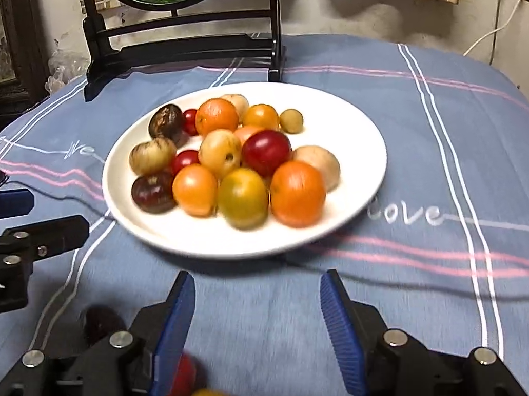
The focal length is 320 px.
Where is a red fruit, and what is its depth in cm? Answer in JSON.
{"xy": [268, 149], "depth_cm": 23.5}
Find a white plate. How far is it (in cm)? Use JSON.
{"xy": [336, 124], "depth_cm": 31.5}
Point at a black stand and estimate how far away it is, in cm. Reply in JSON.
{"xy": [108, 64], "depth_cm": 52.4}
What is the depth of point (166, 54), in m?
0.50
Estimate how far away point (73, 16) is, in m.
1.15
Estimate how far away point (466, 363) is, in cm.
6.4
